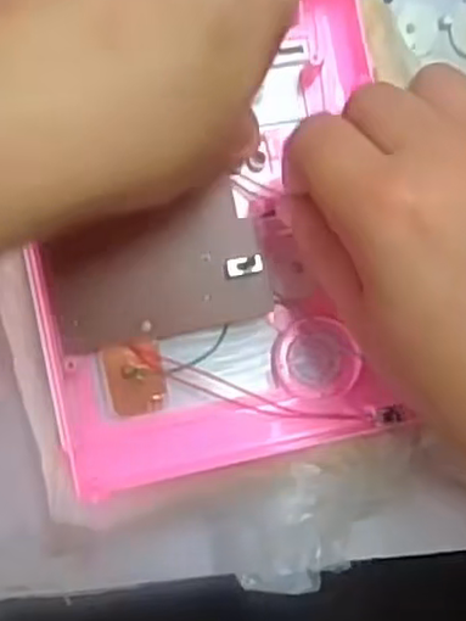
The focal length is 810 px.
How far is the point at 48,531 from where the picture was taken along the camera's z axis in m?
0.32

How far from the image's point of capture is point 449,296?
20.9 cm

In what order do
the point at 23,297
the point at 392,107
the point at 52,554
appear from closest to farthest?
the point at 392,107, the point at 23,297, the point at 52,554

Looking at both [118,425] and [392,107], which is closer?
[392,107]

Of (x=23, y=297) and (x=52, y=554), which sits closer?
(x=23, y=297)

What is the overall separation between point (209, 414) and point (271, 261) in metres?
0.06

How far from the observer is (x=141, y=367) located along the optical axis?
0.29 m

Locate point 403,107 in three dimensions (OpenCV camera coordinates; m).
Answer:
(0.051, -0.061, 0.240)

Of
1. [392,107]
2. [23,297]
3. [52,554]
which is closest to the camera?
[392,107]

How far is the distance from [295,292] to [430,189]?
10.1cm

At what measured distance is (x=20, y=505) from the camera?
31.8 cm

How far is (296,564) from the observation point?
0.993ft

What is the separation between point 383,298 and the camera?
0.21 meters

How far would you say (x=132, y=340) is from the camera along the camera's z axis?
0.28m

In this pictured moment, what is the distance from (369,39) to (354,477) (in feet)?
0.53

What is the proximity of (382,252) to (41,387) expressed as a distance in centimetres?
13.2

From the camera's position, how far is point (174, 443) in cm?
28.8

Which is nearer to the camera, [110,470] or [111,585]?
[110,470]

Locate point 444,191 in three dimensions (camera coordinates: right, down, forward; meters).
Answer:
(0.054, -0.030, 0.205)

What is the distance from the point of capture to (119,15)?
0.616 feet

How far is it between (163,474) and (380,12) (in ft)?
0.61

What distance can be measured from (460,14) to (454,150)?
0.15 meters

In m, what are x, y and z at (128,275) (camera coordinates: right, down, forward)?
(-0.036, -0.012, 0.281)
